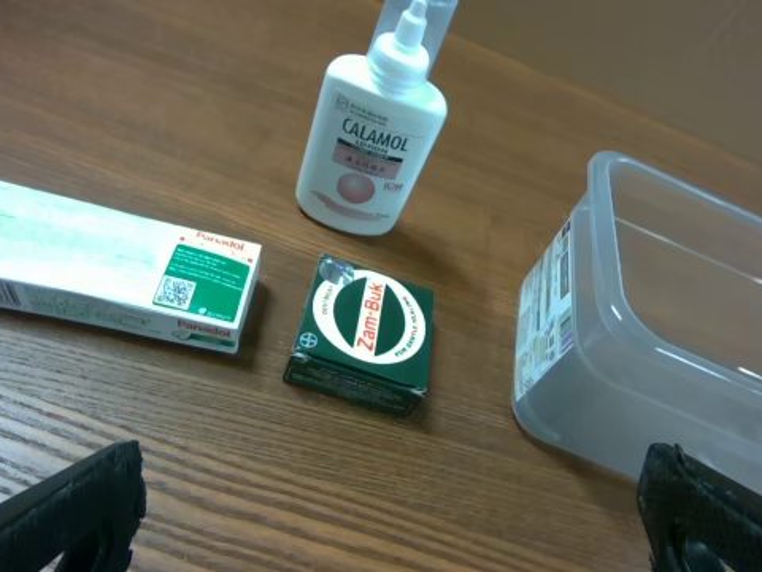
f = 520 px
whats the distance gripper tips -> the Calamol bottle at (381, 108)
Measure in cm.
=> Approximately 18.9 cm.
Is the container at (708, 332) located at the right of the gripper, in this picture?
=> Yes.
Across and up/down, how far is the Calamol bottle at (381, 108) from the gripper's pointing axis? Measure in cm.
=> Left: 0.6 cm / up: 4.1 cm.
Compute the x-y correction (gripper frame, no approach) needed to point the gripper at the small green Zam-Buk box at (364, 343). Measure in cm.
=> Left: 1.3 cm / down: 5.3 cm.
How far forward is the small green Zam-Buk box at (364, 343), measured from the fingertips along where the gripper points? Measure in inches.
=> Approximately 5.0 in.
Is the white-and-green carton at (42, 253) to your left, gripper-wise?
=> Yes.
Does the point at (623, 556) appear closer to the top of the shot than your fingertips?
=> No.
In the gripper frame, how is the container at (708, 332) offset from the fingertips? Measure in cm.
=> Right: 20.5 cm / down: 10.1 cm / forward: 21.5 cm.
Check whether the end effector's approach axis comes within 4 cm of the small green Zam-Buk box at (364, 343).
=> No.
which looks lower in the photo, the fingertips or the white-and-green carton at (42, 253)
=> The fingertips.
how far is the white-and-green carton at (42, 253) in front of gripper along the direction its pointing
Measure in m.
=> Approximately 0.121 m.
